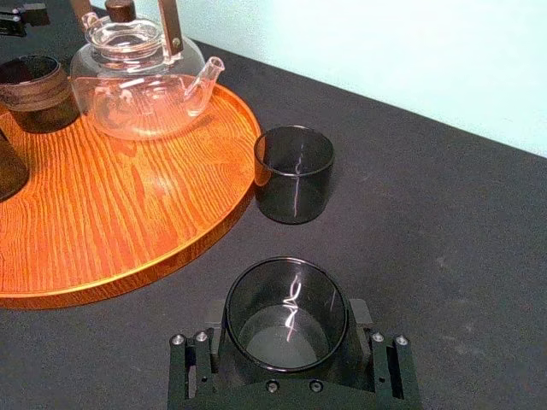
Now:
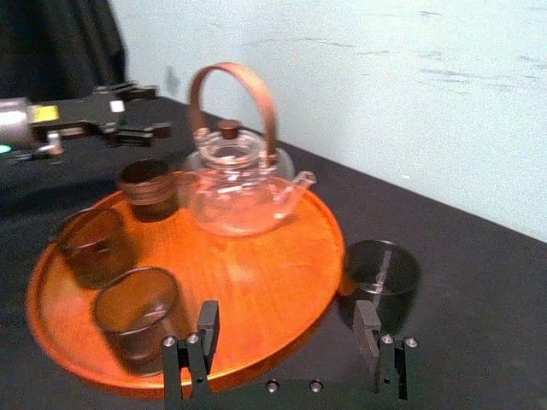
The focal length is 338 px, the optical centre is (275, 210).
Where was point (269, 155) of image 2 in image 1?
[171, 40]
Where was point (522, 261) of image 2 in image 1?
[436, 146]
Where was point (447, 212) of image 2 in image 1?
[370, 105]
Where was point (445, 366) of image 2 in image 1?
[360, 243]
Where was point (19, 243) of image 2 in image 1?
out of view
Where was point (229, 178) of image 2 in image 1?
[129, 69]
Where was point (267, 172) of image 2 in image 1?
[173, 62]
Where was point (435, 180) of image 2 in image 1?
[359, 73]
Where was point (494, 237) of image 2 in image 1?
[413, 126]
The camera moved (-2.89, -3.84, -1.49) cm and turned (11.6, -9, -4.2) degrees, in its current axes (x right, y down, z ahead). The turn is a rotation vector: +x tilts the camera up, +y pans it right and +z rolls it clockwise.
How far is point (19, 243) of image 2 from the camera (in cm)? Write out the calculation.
Match in image 1: out of view, so can't triangulate
Depth by eye ~ 41.6 cm
